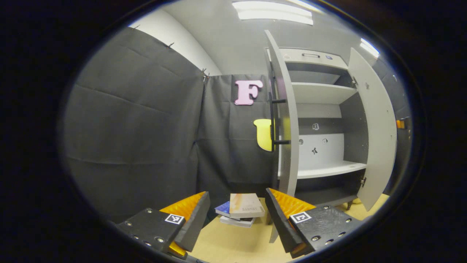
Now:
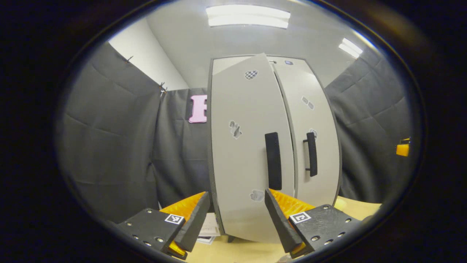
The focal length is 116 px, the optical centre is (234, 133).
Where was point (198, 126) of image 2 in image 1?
[244, 108]
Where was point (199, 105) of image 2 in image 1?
[243, 89]
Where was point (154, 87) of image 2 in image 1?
[197, 72]
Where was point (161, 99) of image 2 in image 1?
[205, 82]
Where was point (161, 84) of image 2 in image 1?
[203, 70]
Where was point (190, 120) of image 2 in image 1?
[236, 102]
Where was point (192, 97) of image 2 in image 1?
[236, 82]
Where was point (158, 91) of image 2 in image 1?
[201, 76]
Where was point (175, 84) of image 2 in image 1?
[211, 72]
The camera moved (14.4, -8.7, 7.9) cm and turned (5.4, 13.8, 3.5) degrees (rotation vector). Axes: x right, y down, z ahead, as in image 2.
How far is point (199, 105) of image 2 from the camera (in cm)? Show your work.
Same point in image 1: (243, 89)
Lens distortion: too large to triangulate
Depth by eye ≈ 108.0 cm
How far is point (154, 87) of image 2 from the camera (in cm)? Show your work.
Same point in image 1: (197, 72)
Lens distortion: too large to triangulate
Depth by eye ≈ 95.1 cm
